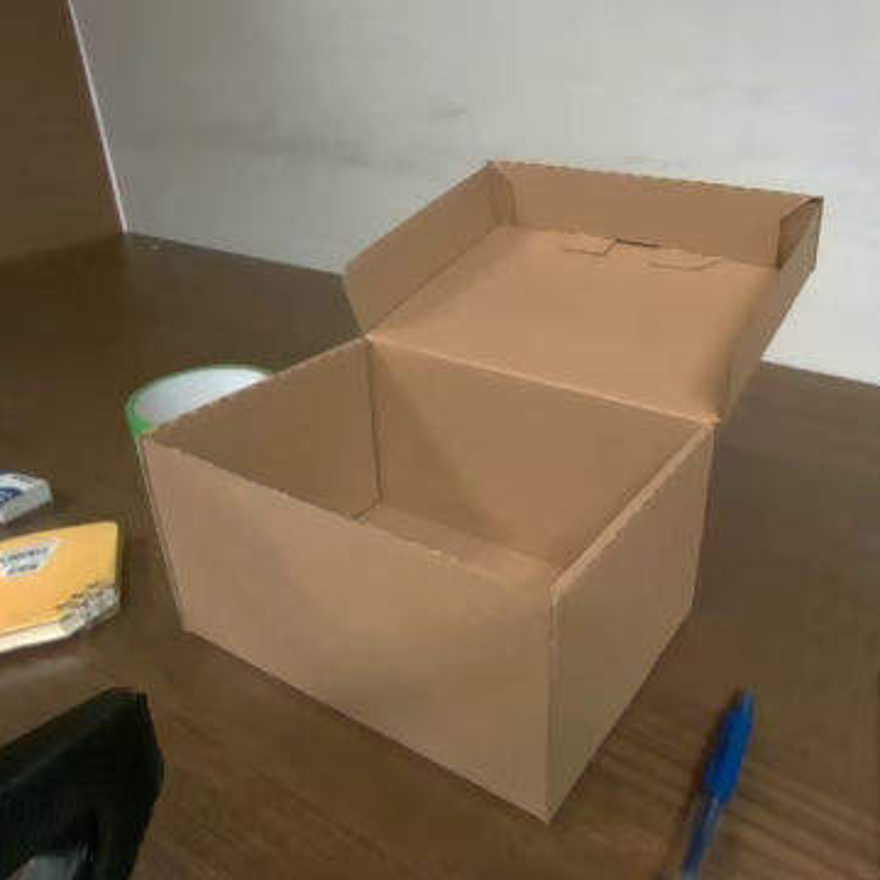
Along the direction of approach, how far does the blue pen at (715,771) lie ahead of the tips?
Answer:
Estimated 14.1 cm.
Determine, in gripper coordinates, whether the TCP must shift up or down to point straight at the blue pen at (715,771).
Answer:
It's down in the gripper's frame.
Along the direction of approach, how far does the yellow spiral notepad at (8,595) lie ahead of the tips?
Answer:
Estimated 22.4 cm.
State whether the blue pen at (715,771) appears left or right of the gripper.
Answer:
Looks like right.
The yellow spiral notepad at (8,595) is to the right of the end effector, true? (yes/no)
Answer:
No
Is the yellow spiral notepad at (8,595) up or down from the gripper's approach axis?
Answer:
You'd move down.
